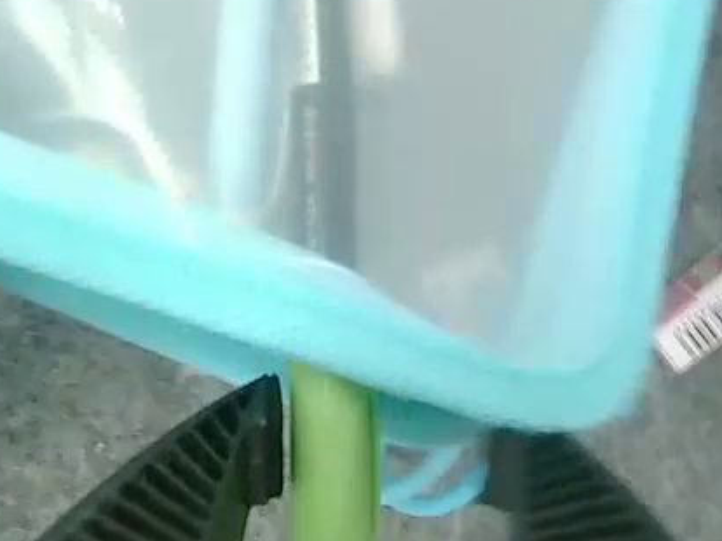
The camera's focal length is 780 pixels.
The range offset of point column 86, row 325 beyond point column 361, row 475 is 11 cm.
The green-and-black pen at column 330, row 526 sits 13 cm from the camera.
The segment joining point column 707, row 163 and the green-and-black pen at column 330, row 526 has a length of 16 cm.
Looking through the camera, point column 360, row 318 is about 13 cm away.
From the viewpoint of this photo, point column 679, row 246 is 24 cm away.
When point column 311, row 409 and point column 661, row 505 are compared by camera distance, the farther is point column 661, row 505.
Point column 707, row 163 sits 23 cm from the camera.
